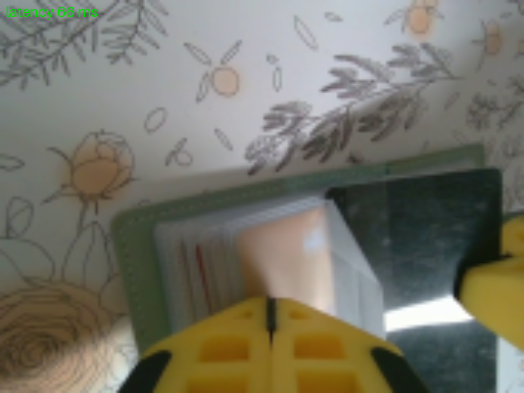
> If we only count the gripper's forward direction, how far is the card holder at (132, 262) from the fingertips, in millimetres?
10 millimetres
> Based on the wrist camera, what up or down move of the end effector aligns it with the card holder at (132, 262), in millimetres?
Up by 10 millimetres
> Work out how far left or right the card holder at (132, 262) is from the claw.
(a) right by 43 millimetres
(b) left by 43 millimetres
(b)
